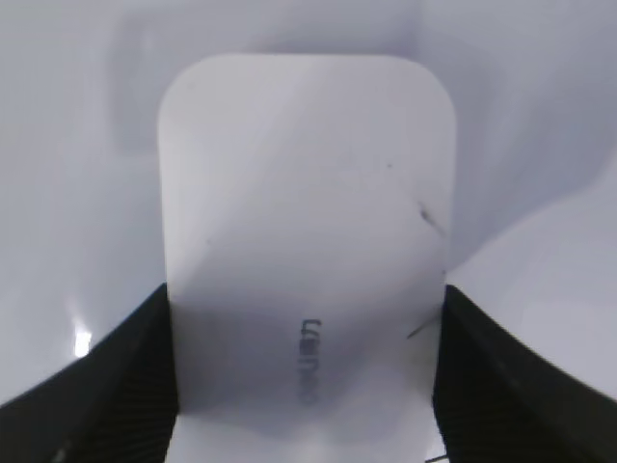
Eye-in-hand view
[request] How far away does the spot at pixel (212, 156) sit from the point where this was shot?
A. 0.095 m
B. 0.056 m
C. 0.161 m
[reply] A. 0.095 m
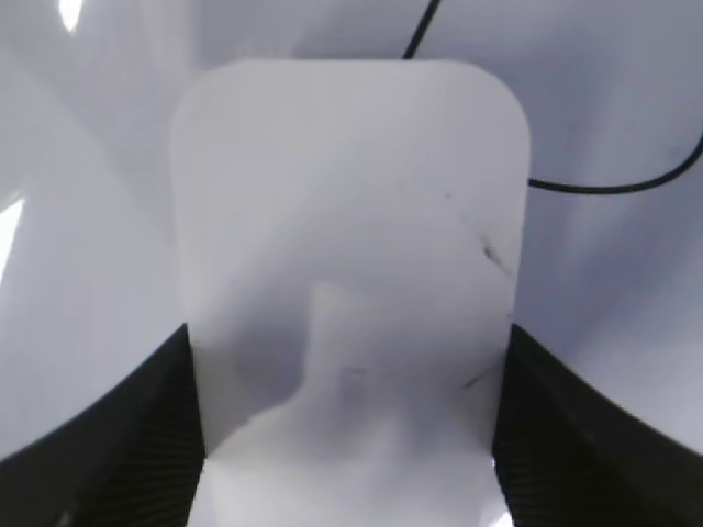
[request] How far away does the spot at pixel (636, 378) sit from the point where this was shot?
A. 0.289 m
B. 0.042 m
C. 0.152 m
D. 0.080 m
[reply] C. 0.152 m
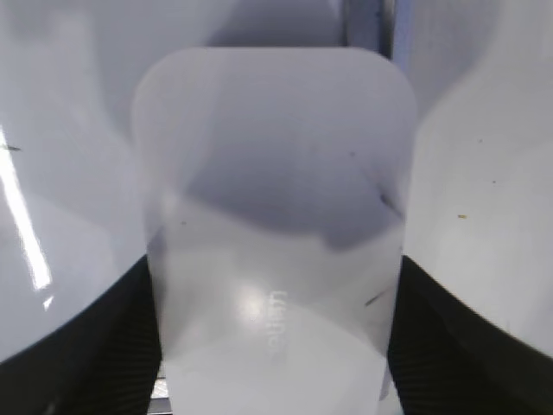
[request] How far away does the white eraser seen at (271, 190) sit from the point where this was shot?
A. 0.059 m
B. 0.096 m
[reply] B. 0.096 m
